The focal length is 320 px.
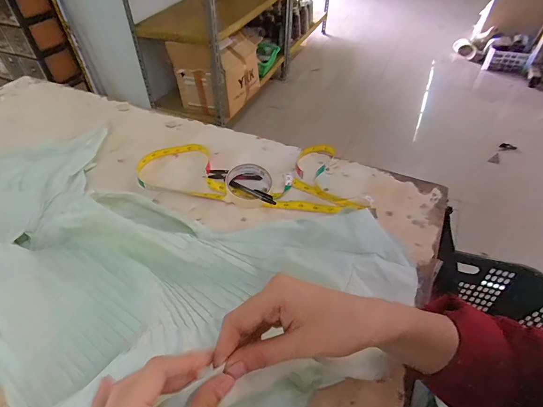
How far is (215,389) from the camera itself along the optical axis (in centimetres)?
20.6

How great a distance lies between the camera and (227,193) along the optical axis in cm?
57.1

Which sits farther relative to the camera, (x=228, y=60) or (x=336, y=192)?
(x=228, y=60)

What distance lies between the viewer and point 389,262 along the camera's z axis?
0.475m

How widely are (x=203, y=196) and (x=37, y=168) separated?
1.082 ft

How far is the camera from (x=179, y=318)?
0.374 meters

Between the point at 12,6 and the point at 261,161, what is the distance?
183.3cm

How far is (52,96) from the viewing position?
32.55 inches

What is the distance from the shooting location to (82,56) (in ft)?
5.919

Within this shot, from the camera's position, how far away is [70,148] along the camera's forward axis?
25.31 inches

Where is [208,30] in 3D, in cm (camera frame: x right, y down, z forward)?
(-28.5, -77.1, 142.5)

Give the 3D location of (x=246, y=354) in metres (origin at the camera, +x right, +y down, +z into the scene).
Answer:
(-0.018, 0.104, 0.222)

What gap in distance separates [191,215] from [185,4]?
124.0cm

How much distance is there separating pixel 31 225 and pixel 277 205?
0.414m

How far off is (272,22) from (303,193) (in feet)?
7.267

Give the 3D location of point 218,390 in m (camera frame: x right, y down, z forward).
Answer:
(-0.035, 0.120, 0.206)

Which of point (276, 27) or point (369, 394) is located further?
point (276, 27)

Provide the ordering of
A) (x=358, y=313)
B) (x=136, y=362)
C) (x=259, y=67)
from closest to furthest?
(x=358, y=313)
(x=136, y=362)
(x=259, y=67)

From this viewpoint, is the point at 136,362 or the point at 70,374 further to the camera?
the point at 70,374

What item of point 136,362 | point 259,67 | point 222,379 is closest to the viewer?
point 222,379

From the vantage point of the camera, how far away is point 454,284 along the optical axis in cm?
104.6

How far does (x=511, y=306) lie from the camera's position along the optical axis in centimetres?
101.6

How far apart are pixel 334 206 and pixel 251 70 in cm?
149.1
